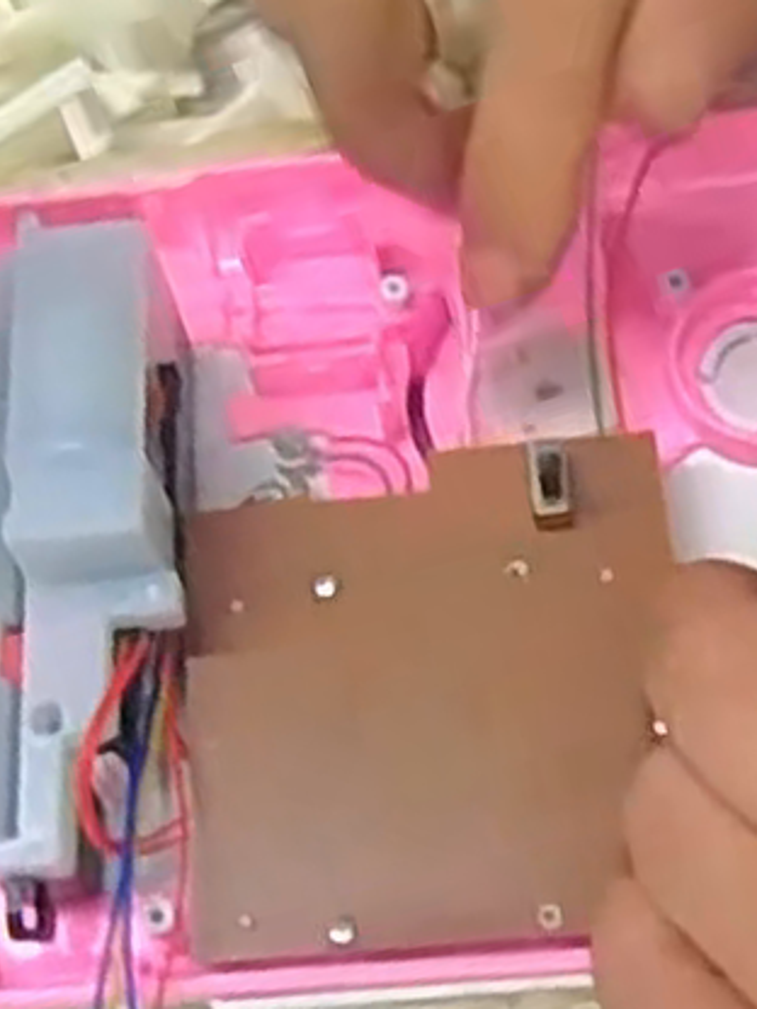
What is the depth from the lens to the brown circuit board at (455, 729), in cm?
24.5
